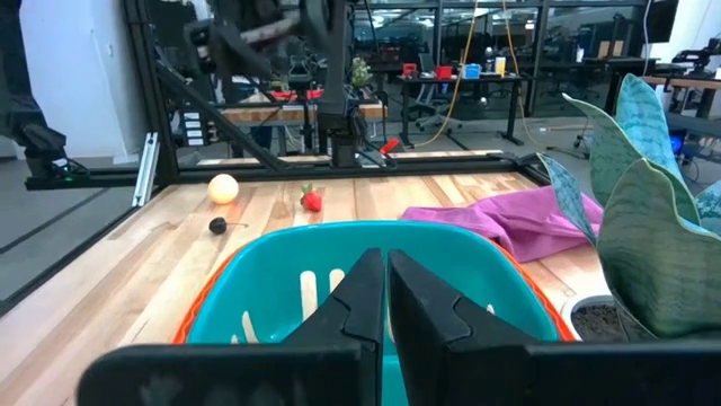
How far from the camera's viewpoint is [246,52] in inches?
15.50

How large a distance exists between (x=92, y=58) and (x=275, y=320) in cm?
421.4

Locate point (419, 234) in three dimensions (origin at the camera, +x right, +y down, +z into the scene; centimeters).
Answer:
(5.3, 2.7, 31.8)

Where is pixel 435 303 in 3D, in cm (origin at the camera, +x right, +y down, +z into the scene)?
(1.5, 2.0, 7.2)

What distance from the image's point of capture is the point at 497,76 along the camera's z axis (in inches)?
141.61

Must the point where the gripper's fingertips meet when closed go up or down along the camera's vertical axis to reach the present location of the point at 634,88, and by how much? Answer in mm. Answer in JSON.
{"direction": "up", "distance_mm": 98}

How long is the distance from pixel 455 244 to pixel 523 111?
473.0 centimetres

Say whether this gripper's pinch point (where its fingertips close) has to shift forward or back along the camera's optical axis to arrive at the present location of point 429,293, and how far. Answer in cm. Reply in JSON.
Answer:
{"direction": "back", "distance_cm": 3.3}

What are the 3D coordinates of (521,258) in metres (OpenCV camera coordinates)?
(0.198, 0.068, 0.444)

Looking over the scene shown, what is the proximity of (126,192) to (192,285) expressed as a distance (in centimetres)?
43.5

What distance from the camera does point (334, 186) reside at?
0.725 meters

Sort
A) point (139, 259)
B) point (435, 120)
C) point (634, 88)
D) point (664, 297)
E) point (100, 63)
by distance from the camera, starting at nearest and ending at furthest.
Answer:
point (664, 297) < point (634, 88) < point (139, 259) < point (100, 63) < point (435, 120)

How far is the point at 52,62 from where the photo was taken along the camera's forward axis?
3373 mm

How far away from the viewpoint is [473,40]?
13.145 feet

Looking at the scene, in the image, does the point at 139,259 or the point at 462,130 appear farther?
the point at 462,130

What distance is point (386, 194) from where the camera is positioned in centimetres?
67.8

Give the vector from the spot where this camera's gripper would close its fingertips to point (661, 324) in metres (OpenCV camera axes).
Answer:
(0.152, 0.046, 0.086)

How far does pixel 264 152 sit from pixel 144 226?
0.913 feet

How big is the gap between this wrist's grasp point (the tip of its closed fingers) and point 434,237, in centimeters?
21.6

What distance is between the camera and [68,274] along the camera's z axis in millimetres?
444

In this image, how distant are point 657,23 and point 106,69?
519.1 centimetres

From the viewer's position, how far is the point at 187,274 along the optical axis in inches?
17.36

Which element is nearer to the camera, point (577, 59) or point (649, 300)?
point (649, 300)

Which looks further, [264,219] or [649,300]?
[264,219]

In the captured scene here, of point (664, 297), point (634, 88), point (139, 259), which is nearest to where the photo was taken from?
point (664, 297)

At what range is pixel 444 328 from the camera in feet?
0.206

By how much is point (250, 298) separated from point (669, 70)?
14.553 feet
